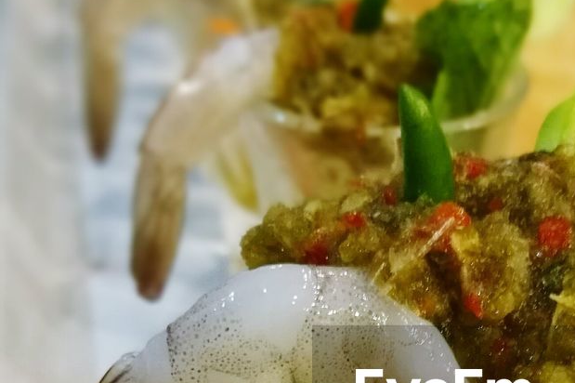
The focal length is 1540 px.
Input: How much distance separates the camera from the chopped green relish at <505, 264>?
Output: 19.7 cm
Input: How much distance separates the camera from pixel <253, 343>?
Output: 18.8 cm
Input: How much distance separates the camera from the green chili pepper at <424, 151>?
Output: 19.9 cm
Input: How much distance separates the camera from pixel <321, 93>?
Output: 28.5 cm
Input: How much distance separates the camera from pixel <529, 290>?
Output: 19.8 cm
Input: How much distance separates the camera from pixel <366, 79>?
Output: 28.2 cm
